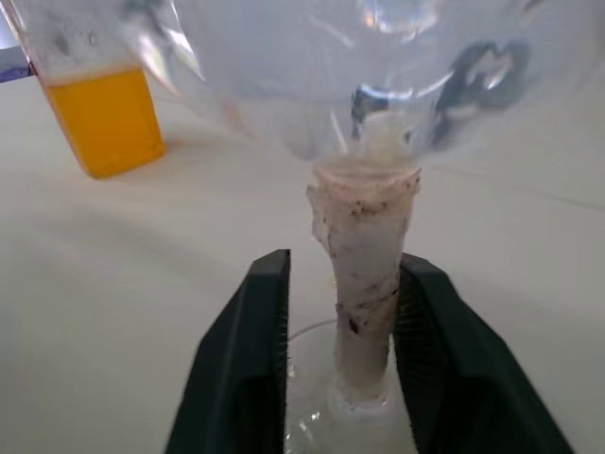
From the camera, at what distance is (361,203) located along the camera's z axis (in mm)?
66

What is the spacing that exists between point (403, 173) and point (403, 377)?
0.04 meters

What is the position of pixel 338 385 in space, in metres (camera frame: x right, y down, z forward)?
(0.011, 0.041, 0.098)

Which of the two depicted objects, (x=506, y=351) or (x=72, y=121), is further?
(x=72, y=121)

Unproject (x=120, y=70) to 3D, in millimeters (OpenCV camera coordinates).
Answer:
(-117, -103, 241)

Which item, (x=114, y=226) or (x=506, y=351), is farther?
(x=114, y=226)

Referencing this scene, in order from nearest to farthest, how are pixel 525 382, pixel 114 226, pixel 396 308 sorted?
pixel 525 382 < pixel 396 308 < pixel 114 226

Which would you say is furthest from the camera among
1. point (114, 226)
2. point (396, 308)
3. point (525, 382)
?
point (114, 226)

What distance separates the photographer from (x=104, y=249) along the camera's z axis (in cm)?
18.8

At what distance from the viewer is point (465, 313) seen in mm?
67

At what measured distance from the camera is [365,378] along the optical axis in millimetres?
87

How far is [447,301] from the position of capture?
0.226 ft

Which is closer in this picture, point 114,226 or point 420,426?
point 420,426

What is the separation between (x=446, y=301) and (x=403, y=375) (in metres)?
0.02

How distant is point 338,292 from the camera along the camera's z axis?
0.255ft

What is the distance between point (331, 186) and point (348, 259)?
15mm

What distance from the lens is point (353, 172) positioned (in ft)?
0.22

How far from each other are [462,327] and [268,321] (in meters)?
0.03

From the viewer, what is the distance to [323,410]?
0.318 feet

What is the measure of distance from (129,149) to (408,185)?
24.6 centimetres

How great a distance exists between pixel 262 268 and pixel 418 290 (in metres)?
0.03

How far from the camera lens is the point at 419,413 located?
70 millimetres

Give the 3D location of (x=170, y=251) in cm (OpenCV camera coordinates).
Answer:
(-6.2, 1.1, 18.0)
